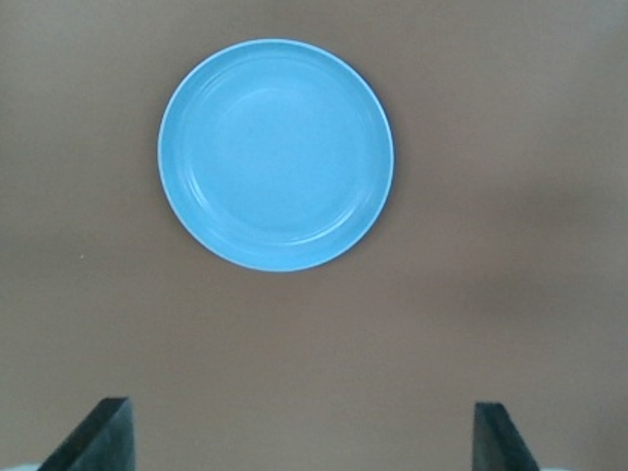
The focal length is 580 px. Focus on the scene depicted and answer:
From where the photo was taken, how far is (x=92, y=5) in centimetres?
48.5

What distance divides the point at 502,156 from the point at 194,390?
373mm

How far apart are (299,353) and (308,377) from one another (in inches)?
1.08

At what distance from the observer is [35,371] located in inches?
23.39

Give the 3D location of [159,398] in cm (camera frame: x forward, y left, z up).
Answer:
(59.5, 15.3, -16.1)

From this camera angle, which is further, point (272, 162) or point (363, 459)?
point (363, 459)

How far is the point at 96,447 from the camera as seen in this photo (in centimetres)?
13.4

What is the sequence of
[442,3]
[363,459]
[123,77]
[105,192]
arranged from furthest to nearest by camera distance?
[363,459]
[105,192]
[123,77]
[442,3]

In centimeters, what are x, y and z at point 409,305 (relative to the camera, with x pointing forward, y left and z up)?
(54.8, -9.1, -6.5)

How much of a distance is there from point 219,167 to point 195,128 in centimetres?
3.9

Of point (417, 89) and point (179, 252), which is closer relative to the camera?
point (417, 89)

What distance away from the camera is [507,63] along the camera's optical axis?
1.565ft

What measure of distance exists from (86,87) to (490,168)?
36.1 cm

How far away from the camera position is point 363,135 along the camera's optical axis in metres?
0.495

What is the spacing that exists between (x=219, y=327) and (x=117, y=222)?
5.38 inches

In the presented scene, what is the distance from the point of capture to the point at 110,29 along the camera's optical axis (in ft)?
1.607

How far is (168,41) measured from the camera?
1.606ft

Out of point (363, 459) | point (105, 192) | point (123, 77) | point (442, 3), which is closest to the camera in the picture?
point (442, 3)

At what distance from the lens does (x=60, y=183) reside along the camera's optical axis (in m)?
0.534

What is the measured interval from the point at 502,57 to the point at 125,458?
437 millimetres

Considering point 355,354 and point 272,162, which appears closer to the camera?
point 272,162

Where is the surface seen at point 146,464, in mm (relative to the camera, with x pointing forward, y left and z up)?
(620, 172, -235)

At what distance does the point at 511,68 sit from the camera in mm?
478
